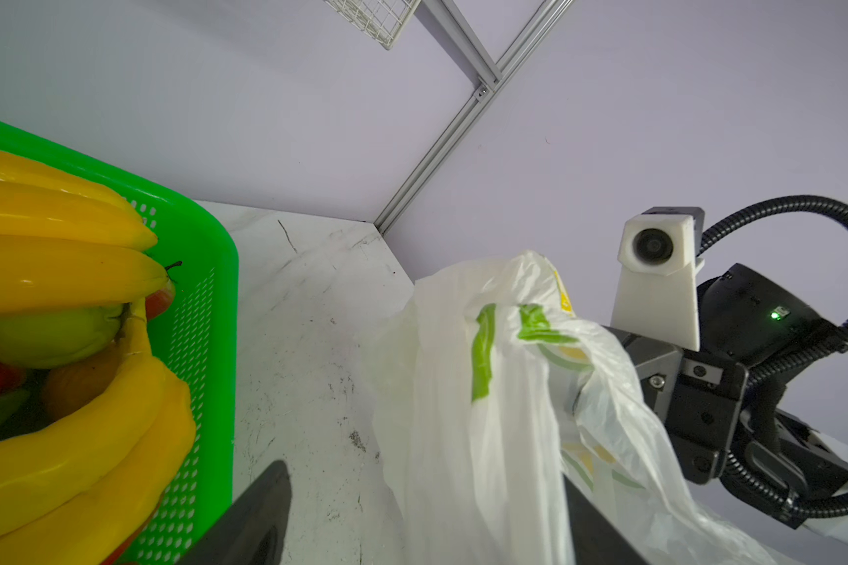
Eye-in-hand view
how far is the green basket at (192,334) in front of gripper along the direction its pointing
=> The green basket at (192,334) is 0.187 metres ahead.
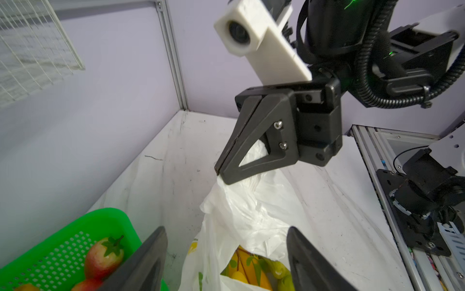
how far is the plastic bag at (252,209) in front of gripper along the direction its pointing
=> The plastic bag at (252,209) is 0.035 metres ahead.
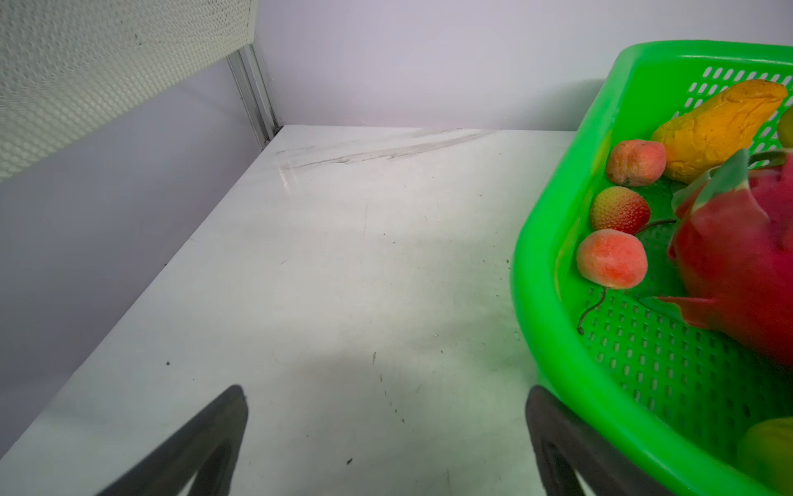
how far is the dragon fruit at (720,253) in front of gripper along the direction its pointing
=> The dragon fruit at (720,253) is 0.069 metres ahead.
